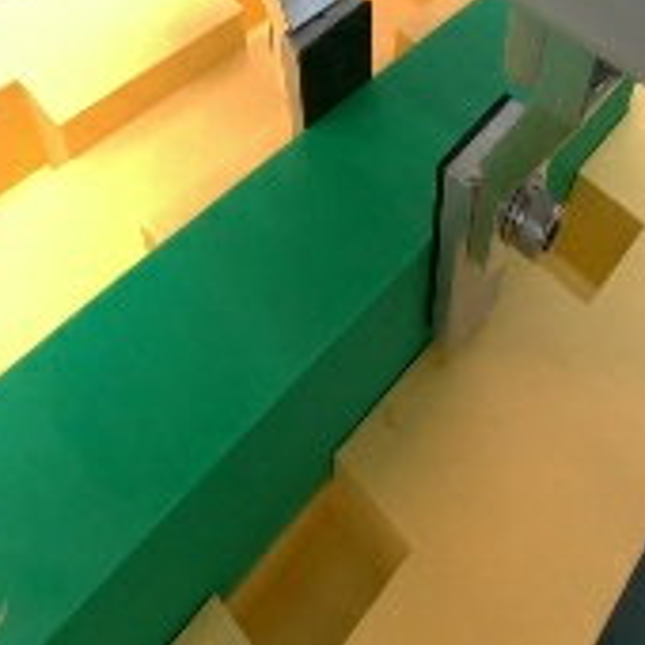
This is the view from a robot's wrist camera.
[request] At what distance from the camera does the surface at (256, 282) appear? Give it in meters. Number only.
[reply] 0.115
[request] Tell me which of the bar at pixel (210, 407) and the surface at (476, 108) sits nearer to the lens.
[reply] bar at pixel (210, 407)
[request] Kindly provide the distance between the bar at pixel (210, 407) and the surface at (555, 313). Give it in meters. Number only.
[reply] 0.092
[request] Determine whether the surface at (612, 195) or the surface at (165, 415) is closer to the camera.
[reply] surface at (165, 415)
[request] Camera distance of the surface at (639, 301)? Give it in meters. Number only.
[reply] 0.149
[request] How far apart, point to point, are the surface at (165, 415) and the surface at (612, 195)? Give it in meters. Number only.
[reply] 0.136
